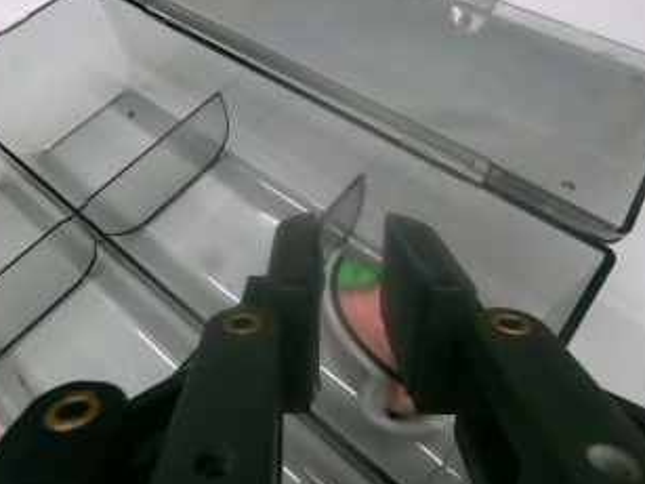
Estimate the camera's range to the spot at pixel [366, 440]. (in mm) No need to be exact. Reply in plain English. Around 117 mm.
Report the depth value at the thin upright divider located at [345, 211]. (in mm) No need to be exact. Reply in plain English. Close to 132 mm.
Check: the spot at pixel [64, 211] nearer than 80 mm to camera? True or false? False.
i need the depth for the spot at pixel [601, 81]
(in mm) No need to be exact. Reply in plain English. Roughly 179 mm from the viewpoint.
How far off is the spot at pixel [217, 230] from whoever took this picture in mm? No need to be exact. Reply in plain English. Roughly 151 mm.
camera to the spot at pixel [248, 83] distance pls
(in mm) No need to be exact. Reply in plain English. 175 mm.
